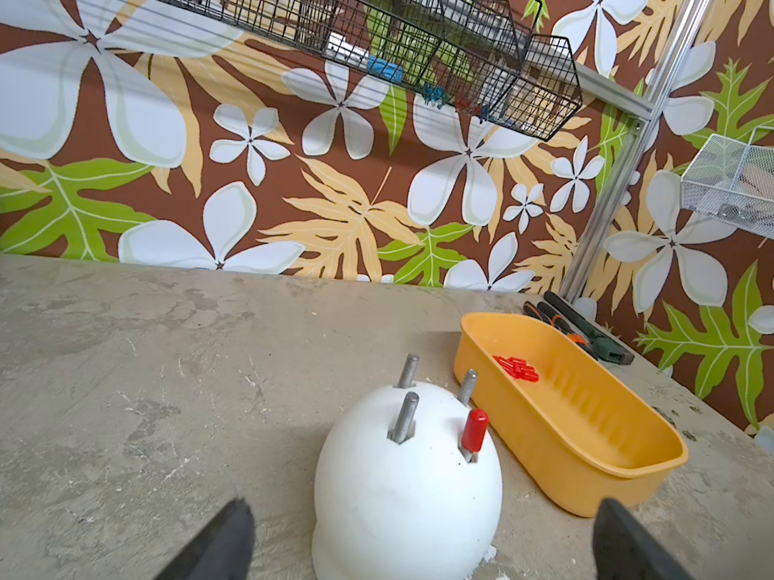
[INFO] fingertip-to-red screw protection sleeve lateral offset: right by 2.6 cm
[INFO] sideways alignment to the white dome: left by 1.2 cm
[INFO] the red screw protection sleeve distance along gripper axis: 12.2 cm
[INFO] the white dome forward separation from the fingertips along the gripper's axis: 9.5 cm
